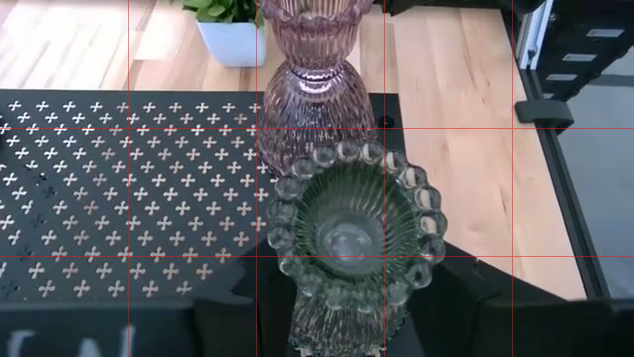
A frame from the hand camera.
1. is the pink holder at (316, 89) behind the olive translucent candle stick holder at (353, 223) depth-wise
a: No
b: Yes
b
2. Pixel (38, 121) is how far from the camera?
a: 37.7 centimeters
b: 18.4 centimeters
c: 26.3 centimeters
b
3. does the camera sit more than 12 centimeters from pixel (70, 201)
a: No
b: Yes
b
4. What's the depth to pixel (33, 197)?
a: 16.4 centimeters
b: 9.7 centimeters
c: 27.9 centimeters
a
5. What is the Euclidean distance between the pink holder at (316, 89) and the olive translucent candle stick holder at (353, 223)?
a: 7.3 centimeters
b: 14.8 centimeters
a
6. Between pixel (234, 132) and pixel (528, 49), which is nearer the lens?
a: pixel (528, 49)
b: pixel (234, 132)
b
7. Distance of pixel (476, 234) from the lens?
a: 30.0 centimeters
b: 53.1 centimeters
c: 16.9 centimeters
a
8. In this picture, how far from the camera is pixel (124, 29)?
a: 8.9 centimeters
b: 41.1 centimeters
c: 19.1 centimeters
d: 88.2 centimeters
b
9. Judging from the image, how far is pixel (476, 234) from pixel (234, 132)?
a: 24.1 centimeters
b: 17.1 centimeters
a
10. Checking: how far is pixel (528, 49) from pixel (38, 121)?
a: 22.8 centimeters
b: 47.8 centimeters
b
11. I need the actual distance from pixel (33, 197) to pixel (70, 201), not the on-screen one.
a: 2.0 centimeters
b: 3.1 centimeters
a
